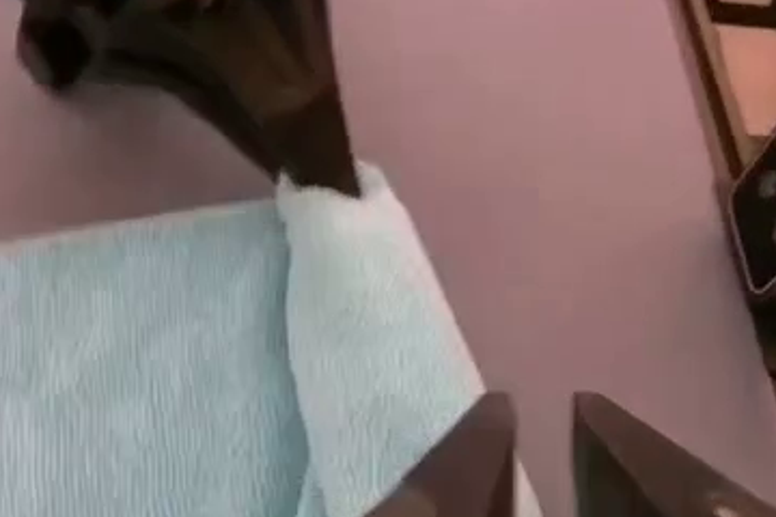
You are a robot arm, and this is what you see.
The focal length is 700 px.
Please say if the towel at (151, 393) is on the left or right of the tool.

Left

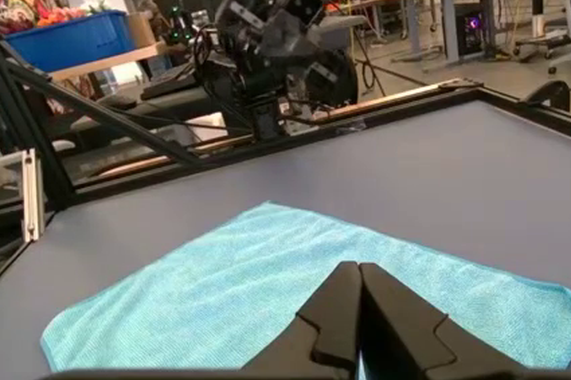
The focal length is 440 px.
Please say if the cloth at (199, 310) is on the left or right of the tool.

Left

